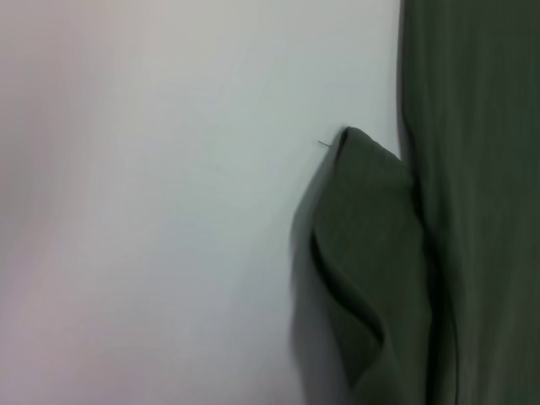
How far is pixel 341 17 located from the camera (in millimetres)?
242

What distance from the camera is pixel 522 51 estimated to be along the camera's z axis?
0.322m

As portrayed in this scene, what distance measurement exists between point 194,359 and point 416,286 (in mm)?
113

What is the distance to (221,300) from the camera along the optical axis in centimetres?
18.8

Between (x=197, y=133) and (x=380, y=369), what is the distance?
0.121 metres

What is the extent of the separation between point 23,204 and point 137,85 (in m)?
0.057

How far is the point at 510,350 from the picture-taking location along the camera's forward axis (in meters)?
0.259

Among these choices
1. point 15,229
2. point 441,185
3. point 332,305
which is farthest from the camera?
point 441,185

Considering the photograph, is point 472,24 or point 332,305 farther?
point 472,24

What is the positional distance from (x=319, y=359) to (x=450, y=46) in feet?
0.604

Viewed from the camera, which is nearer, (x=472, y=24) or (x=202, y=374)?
(x=202, y=374)

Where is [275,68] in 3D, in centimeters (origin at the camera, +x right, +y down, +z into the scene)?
(0.5, -5.7, 21.6)

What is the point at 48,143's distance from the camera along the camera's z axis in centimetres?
16.3

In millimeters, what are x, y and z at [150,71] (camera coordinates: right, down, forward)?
(-41, -48, 185)

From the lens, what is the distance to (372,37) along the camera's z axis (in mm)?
251

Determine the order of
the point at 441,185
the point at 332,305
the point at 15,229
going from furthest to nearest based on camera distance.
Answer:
the point at 441,185 > the point at 332,305 > the point at 15,229

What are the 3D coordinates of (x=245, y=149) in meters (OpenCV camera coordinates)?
(-0.007, -0.022, 0.202)

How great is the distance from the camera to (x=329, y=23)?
237 millimetres

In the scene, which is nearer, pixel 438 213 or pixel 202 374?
pixel 202 374

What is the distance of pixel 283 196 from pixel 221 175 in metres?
0.029

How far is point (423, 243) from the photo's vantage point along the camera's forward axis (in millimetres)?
247

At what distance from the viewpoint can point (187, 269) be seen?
182 millimetres

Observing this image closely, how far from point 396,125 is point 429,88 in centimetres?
3.2
